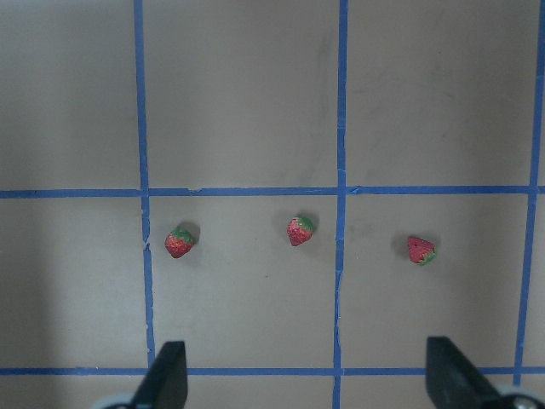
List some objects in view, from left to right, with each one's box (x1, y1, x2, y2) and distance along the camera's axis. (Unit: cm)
red strawberry: [164, 228, 195, 258], 46.8 cm
red strawberry: [287, 217, 314, 246], 46.7 cm
red strawberry: [407, 237, 436, 266], 46.5 cm

